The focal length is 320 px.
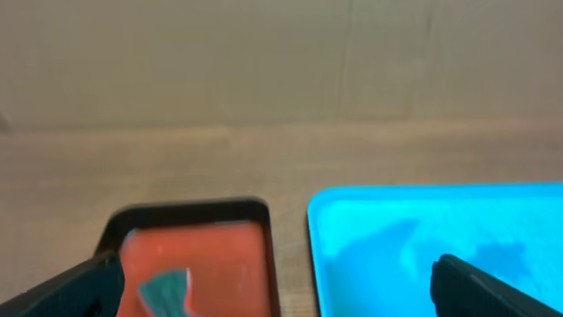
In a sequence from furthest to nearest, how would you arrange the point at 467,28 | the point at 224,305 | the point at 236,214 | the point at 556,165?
the point at 467,28 → the point at 556,165 → the point at 236,214 → the point at 224,305

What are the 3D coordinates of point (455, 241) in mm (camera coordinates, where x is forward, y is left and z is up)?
(387, -212, -101)

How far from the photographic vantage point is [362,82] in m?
0.617

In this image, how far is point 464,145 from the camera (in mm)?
576

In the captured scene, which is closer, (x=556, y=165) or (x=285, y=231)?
(x=285, y=231)

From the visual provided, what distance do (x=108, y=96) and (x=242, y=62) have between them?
0.268 m

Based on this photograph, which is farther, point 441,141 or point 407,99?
point 407,99

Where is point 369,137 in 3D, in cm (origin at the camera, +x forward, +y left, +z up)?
(59.7, -16.4, 3.9)

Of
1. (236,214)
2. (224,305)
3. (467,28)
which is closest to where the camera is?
(224,305)

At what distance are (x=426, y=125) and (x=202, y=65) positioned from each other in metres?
0.452

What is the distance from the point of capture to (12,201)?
45.1cm

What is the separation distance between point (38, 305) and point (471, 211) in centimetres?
48.1

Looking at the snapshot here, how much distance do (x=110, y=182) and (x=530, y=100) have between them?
812mm

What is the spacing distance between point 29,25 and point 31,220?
1.108ft

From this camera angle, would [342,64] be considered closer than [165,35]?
No

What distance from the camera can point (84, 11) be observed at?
520mm

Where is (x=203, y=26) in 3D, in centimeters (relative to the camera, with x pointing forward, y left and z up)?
(54.6, 13.5, 22.7)

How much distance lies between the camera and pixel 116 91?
23.57 inches

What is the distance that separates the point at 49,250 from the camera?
0.378 metres

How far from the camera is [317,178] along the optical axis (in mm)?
497

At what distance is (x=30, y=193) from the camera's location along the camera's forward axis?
0.465 meters

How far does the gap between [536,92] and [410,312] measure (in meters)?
0.589

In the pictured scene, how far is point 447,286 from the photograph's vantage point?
88mm
